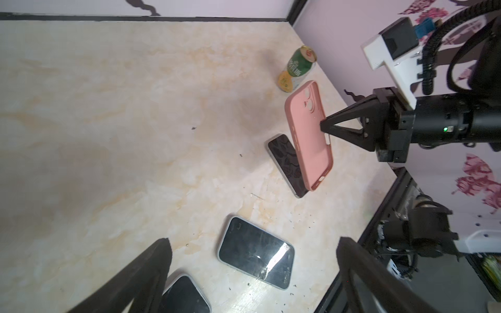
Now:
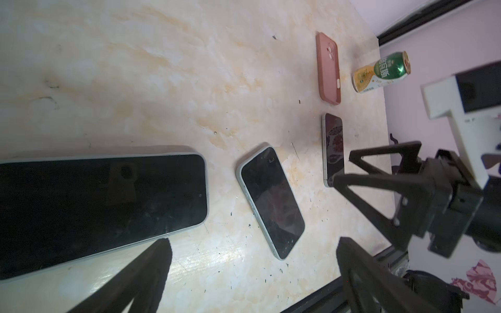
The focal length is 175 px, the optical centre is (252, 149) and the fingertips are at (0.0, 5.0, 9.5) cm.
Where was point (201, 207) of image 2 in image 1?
[203, 307]
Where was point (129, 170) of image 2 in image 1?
out of view
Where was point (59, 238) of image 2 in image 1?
out of view
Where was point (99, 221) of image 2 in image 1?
out of view
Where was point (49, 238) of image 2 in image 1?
out of view
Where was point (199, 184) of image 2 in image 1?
[193, 294]
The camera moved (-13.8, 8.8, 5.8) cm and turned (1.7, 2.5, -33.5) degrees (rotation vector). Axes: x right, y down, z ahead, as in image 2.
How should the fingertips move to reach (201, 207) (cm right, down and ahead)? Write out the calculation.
In image 1: (203, 307)
Lens distortion: small, but non-square pixels can throw off triangulation
Depth by eye ≈ 18.8 cm
Right of the camera ≈ -5.4 cm
Down from the camera ≈ 5.8 cm
From the fingertips = (right, down, depth) - fingertips = (-5.4, 5.8, 18.8) - (0.0, 5.0, 9.5) = (-5.4, 0.8, 9.3) cm
Between the fingers? no
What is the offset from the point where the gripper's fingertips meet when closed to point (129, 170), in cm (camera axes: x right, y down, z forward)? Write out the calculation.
In image 1: out of view, so can't triangulate
Depth by eye ≈ 15.4 cm
Right of the camera = (x - centre x) * depth / focal length = (129 - 252) * 15.4 / 175 = -10.8 cm
Down from the camera = (y - centre y) * depth / focal length = (170 - 149) * 15.4 / 175 = 1.8 cm
From the fingertips = (right, down, depth) - fingertips = (-10.8, 1.8, 15.4) - (0.0, 5.0, 9.5) = (-10.8, -3.2, 5.9) cm
Between the fingers? no
